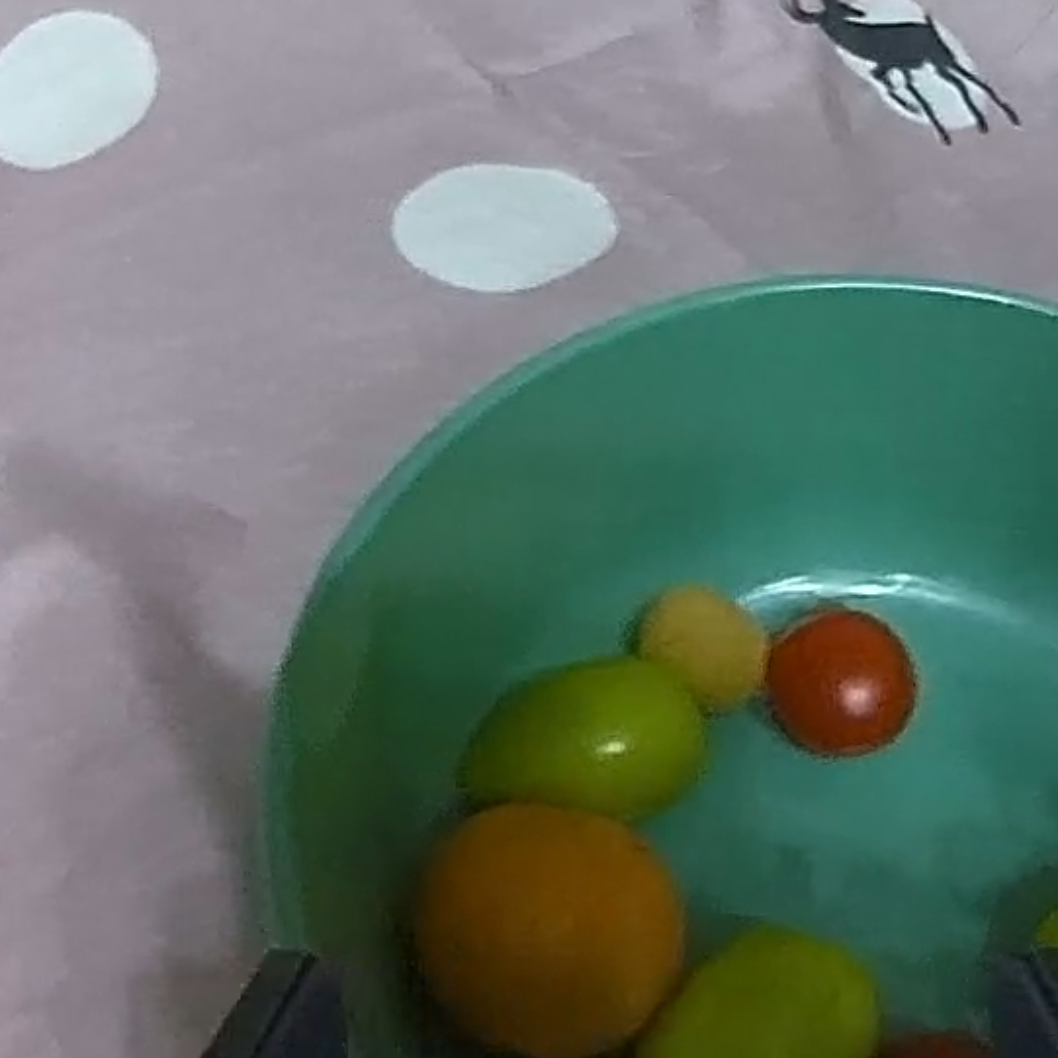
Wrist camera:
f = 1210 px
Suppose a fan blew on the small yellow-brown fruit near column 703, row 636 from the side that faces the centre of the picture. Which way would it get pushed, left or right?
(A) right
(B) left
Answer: A
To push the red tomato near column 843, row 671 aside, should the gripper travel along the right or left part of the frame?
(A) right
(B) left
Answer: A
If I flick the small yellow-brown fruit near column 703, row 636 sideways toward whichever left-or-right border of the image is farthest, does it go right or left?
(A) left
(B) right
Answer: A
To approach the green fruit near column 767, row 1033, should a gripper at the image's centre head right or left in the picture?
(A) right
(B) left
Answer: A
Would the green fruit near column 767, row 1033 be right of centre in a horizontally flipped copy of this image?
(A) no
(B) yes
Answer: A
